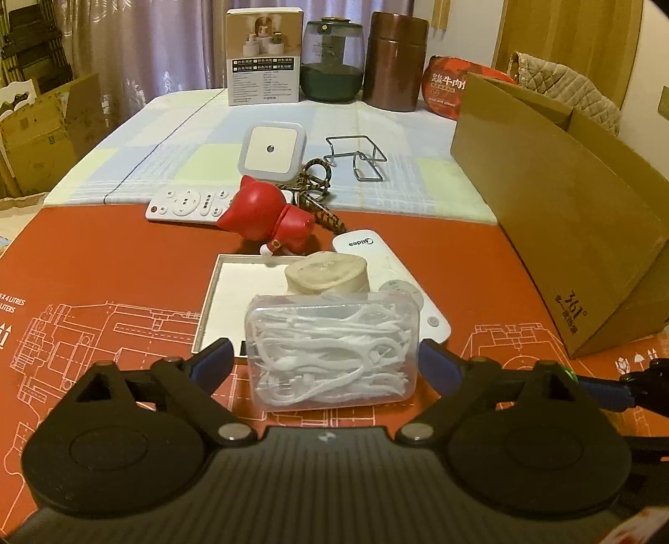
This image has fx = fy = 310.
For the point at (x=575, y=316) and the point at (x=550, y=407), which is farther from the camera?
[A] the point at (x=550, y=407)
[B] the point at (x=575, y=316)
B
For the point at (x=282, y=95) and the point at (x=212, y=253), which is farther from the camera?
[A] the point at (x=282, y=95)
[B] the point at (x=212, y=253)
A
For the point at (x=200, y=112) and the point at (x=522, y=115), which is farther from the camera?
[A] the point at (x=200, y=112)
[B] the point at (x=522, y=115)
A
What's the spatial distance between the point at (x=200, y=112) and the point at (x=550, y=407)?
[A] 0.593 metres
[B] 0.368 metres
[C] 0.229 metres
A
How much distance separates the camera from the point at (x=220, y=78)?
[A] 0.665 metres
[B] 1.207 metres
B
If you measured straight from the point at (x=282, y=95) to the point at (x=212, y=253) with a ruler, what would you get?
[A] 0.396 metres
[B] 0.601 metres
A
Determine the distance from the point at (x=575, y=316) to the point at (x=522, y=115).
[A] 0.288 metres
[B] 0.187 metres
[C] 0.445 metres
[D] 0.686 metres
B
